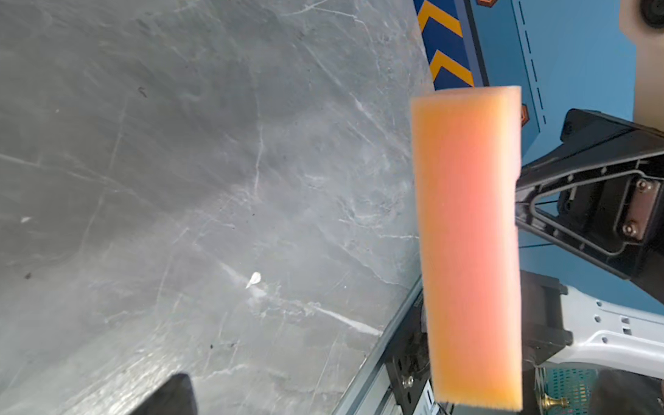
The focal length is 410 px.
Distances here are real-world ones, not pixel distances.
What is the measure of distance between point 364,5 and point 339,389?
383mm

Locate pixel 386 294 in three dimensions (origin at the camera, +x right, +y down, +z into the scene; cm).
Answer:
(5.8, 8.1, 42.6)

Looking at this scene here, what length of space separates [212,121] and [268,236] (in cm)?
8.2

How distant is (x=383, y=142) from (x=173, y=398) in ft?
1.284

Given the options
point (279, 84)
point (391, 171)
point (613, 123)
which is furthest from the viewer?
point (391, 171)

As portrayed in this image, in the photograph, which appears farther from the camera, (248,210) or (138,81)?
(248,210)

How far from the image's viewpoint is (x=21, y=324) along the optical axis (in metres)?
0.188

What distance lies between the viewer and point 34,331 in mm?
191

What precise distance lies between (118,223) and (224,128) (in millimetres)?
86

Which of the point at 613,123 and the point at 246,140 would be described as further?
the point at 246,140

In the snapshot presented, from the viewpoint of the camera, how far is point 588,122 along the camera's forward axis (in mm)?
207

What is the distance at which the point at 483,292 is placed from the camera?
125mm

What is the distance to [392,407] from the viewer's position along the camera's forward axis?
1.344 feet

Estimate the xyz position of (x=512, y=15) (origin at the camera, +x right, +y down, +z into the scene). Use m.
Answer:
(0.292, -0.292, 0.601)

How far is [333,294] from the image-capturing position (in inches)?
13.85

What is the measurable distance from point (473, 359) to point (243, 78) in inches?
9.27

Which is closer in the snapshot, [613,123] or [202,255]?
[613,123]

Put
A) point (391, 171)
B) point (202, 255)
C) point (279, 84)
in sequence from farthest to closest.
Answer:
point (391, 171) → point (279, 84) → point (202, 255)

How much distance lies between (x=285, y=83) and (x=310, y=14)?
0.084 metres

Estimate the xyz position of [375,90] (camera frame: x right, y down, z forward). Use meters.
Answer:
(0.051, -0.128, 0.459)

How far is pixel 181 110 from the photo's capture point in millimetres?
254

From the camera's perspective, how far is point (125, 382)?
0.217m

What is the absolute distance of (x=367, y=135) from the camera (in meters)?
0.433
